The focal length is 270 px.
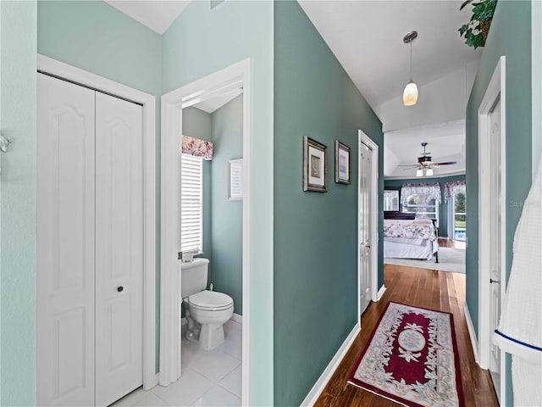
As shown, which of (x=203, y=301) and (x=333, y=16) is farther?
(x=203, y=301)

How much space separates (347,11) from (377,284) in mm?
3265

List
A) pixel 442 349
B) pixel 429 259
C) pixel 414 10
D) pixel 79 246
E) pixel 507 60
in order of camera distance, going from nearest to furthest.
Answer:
pixel 507 60 < pixel 79 246 < pixel 414 10 < pixel 442 349 < pixel 429 259

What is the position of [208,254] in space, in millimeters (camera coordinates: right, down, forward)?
(-762, 627, 3285)

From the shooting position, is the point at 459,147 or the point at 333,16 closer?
the point at 333,16

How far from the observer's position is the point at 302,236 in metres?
1.75

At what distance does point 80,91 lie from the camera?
163 centimetres

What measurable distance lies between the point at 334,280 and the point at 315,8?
204 cm

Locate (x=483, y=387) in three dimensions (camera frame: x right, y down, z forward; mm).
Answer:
(1604, 1387, 2021)

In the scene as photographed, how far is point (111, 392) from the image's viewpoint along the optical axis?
5.94 ft

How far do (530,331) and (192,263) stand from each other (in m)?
2.64

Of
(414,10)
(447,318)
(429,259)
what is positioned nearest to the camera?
(414,10)

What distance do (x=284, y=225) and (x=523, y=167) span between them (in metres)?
1.11

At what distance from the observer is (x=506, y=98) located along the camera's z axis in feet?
4.63

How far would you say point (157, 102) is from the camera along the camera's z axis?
2.02m

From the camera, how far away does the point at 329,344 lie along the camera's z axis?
85.7 inches

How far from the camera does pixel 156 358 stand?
2.02m

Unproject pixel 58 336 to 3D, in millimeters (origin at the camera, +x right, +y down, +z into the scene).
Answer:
(-1244, 774, 1567)

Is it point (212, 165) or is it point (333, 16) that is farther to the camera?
point (212, 165)

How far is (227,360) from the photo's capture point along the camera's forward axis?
7.73 ft

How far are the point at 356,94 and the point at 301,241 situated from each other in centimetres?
193

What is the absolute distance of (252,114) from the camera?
152cm

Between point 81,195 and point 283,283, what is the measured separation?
133 centimetres
